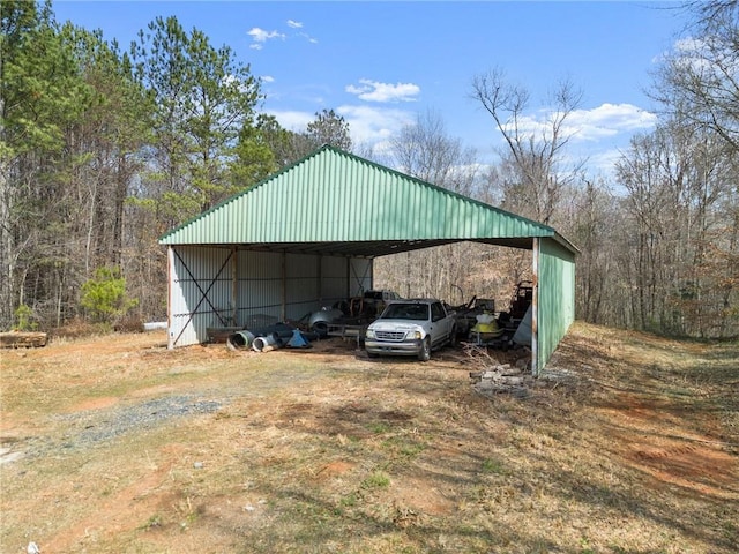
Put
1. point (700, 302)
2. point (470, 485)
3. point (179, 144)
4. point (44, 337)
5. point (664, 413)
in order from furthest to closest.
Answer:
1. point (179, 144)
2. point (700, 302)
3. point (44, 337)
4. point (664, 413)
5. point (470, 485)

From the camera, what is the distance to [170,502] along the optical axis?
4.85 meters

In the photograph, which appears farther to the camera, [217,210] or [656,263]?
[656,263]

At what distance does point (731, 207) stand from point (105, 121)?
29.0 m

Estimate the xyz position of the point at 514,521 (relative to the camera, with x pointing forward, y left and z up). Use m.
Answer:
(4.41, -1.37, -2.31)

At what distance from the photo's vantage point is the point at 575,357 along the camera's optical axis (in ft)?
44.8

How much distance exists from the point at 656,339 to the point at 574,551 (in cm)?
1876

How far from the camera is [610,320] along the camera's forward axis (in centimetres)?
3006

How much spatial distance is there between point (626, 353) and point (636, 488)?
445 inches

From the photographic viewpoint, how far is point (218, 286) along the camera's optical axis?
680 inches

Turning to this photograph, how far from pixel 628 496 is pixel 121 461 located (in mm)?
6024

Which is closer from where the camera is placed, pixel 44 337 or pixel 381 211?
pixel 381 211

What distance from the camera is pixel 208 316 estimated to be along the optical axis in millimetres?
16906

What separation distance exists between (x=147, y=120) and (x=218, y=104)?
3637 mm

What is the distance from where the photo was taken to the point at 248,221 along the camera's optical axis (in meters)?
14.1

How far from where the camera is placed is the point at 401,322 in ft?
42.9

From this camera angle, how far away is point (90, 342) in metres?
16.7

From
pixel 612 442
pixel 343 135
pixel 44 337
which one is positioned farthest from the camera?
pixel 343 135

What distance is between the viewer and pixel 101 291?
18438 mm

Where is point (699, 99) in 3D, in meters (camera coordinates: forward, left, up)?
(12.41, -8.76, 4.71)

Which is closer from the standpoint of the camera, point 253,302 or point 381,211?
point 381,211

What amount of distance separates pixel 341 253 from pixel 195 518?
787 inches

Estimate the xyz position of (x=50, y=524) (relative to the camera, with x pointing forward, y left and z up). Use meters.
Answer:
(4.46, 3.05, -2.36)
